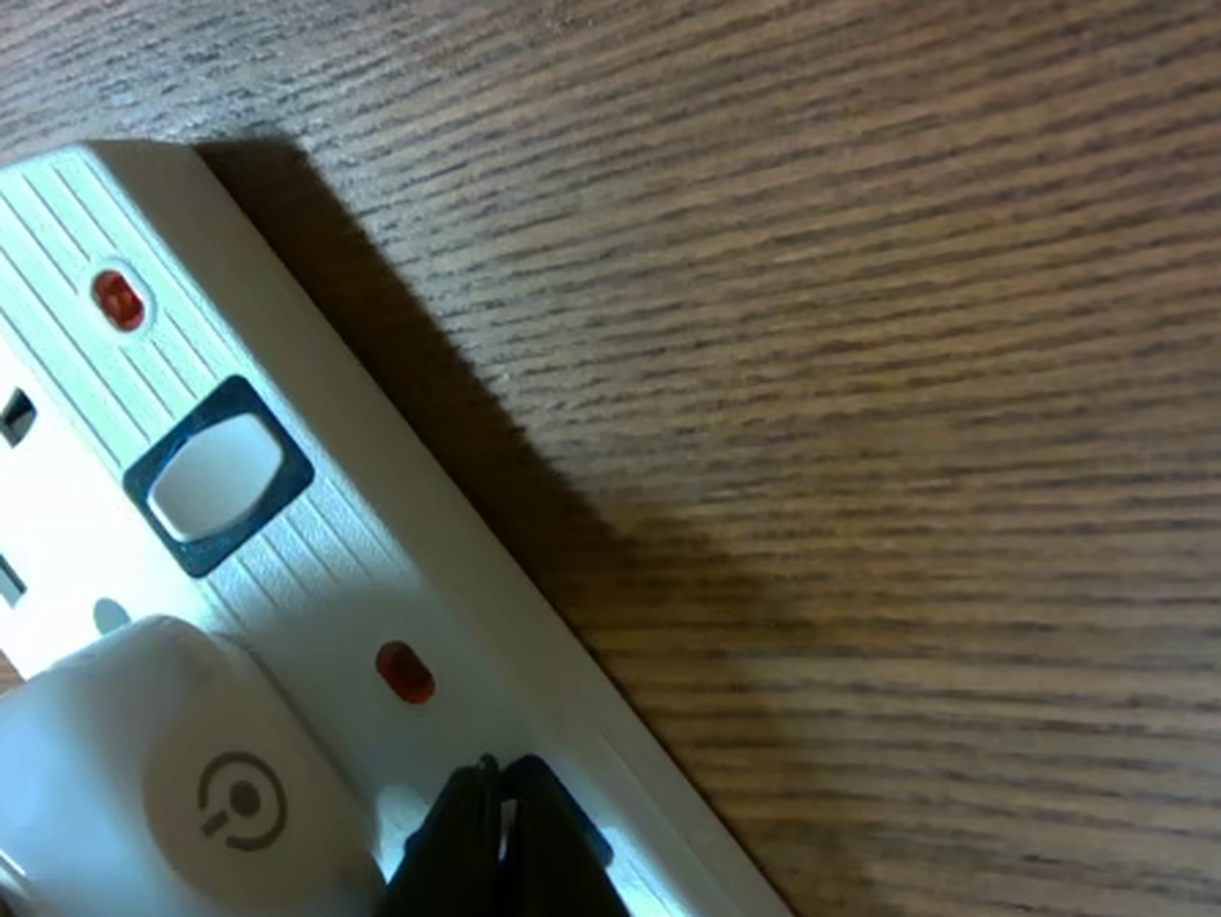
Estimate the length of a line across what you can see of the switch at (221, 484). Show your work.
Real size ~ 1.1 cm
Endpoints: (189, 441), (245, 516)
Size in the image = sqrt((245 - 189)**2 + (516 - 441)**2) = 94 px
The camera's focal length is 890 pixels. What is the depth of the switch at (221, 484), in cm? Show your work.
Distance = focal length * real size / size in the image = 890 * 1.1 / 94 = 10.4 cm
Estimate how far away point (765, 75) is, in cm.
8.3
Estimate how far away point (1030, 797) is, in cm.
9.4
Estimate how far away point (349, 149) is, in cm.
10.5
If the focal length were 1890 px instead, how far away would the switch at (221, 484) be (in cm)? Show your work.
Distance = focal length * real size / size in the image = 1890 * 1.1 / 94 = 22.1 cm
